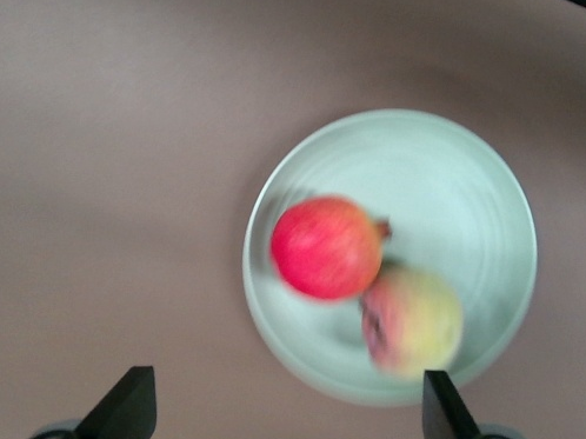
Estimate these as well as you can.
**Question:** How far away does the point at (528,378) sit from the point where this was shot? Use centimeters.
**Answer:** 38.3

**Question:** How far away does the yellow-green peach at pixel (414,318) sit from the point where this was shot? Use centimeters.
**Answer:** 30.8

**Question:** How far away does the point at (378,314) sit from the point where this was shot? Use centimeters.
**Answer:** 32.1

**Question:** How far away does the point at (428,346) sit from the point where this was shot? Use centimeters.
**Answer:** 30.5

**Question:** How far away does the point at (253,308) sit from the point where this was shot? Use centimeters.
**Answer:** 35.9

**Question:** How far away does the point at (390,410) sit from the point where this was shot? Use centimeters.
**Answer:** 39.1

